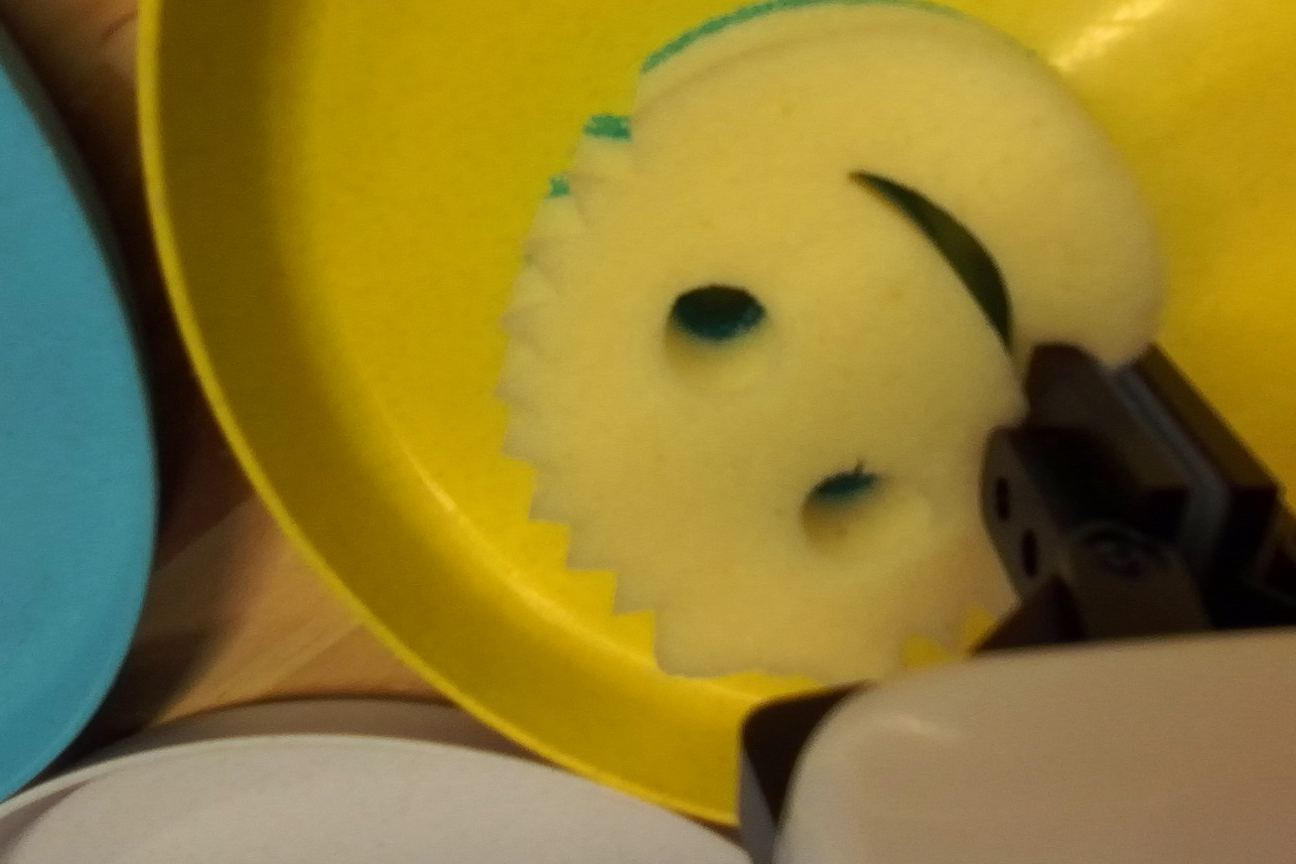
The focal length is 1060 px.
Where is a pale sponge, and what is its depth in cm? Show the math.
Pixel: (765, 385)
Edge pixels: (655, 631), (978, 23)
Size in pixels = √((978 − 655)² + (631 − 23)²) = 688 px
Real size ≈ 10.0 cm
Distance = focal length × real size ÷ size in pixels = 1060 × 10.0 ÷ 688 = 15.4 cm
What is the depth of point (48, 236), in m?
0.179
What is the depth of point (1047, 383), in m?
0.145
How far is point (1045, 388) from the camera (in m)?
0.145
